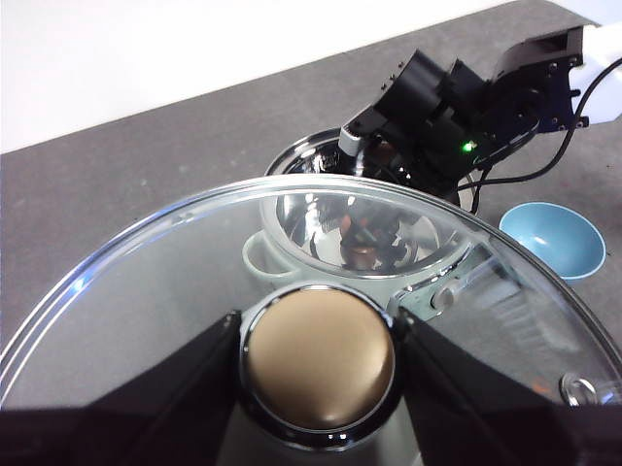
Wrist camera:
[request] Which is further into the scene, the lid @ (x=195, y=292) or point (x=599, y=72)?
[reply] Point (x=599, y=72)
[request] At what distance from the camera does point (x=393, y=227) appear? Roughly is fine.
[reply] 21cm
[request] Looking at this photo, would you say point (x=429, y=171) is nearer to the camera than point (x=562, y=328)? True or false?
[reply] False
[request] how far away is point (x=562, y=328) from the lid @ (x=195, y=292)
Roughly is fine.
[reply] 15cm
